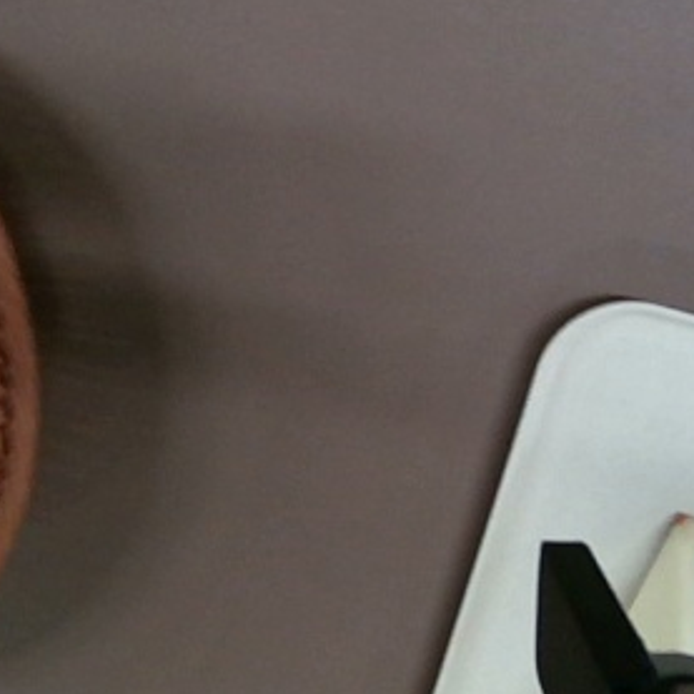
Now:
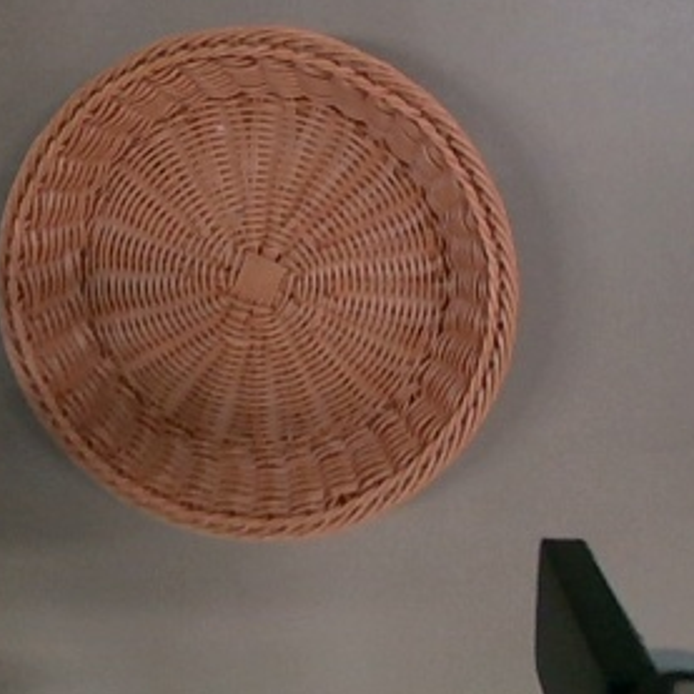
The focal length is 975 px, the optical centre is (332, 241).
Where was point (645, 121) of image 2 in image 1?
[334, 286]
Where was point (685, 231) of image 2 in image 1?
[349, 460]
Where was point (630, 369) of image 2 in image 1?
[222, 620]
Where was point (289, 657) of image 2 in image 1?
out of view
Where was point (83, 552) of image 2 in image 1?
out of view
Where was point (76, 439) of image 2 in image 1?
out of view
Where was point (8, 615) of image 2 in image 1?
out of view
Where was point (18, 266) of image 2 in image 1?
out of view
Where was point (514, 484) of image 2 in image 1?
out of view
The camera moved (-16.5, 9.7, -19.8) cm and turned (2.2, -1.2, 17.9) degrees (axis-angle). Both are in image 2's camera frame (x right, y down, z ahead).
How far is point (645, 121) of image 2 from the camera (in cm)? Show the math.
Match in image 1: (334, 286)
Lens distortion: small
With the camera's turn undone = (334, 286) rotated by (-2.2, 1.2, -17.9) degrees = (374, 317)
Parallax in x = 374 − 645 = -271 px
Pixels from centre = 374 − 332 = 42 px
Depth = (focal length × move right − pixels from centre × move ahead) / parallax = (975 × (-16.5) − 42 × (-19.8)) / (-271) = (-16087.5 − (-831.6)) / (-271) = -15255.9 / (-271) = 56.3 cm
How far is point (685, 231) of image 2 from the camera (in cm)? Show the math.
Match in image 1: (349, 460)
Lens distortion: small
With the camera's turn undone = (349, 460) rotated by (-2.2, 1.2, -17.9) degrees = (442, 480)
Parallax in y = 480 − 231 = 249 px
Pixels from centre = 480 − 241 = 239 px
Depth = (focal length × move down − pixels from centre × move ahead) / parallax = (975 × 9.7 − 239 × (-19.8)) / 249 = (9457.5 − (-4732.2)) / 249 = 14189.7 / 249 = 57.0 cm
